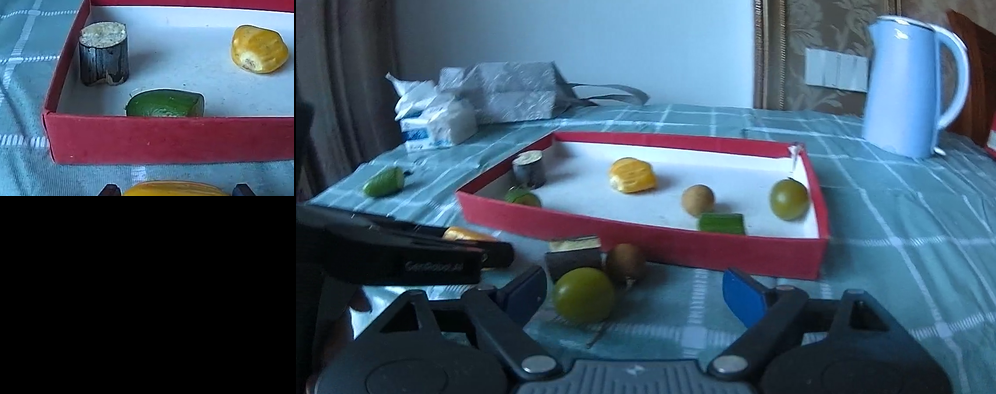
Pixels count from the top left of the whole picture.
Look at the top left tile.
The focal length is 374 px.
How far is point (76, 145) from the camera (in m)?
0.183
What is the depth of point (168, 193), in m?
0.132
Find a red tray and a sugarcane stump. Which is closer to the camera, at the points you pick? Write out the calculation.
Red tray: pixel (270, 137), depth: about 18.6 cm
Sugarcane stump: pixel (104, 53), depth: about 23.9 cm
Depths: 18.6 < 23.9
Closer: red tray
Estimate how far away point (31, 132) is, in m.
0.211
